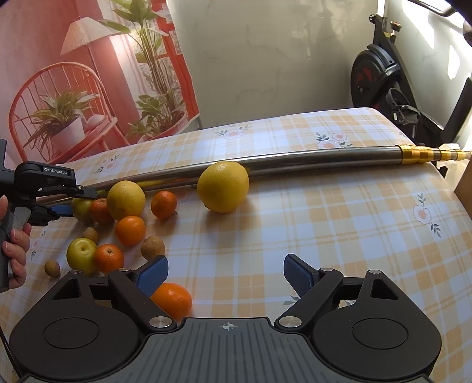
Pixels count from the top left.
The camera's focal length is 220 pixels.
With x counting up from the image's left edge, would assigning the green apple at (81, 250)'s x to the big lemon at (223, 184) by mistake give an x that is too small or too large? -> too small
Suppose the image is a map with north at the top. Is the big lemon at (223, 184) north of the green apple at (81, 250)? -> yes
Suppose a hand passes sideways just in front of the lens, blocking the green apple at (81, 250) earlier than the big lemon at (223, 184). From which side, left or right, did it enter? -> left
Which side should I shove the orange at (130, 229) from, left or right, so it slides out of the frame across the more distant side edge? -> left
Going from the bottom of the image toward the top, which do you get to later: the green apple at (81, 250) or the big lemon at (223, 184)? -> the big lemon
